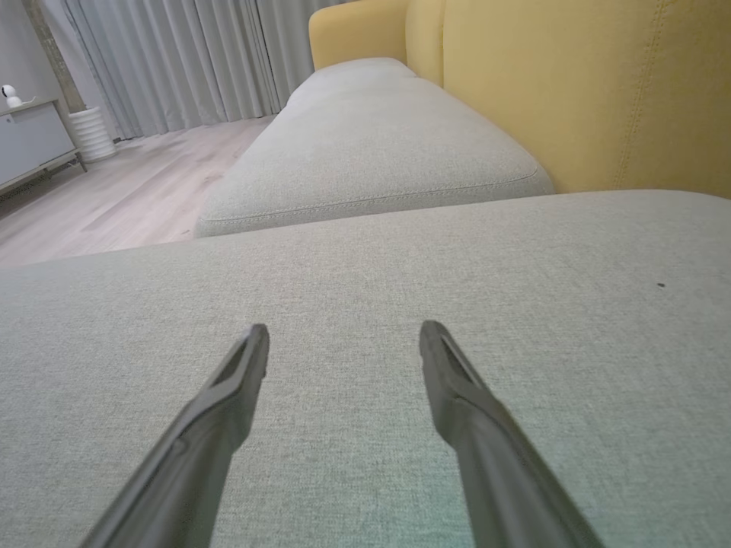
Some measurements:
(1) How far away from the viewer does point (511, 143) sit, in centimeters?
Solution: 64.3 cm.
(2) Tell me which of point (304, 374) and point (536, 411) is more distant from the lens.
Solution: Point (304, 374).
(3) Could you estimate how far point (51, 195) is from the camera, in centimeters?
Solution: 217.2 cm.
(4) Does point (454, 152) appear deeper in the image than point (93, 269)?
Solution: Yes.
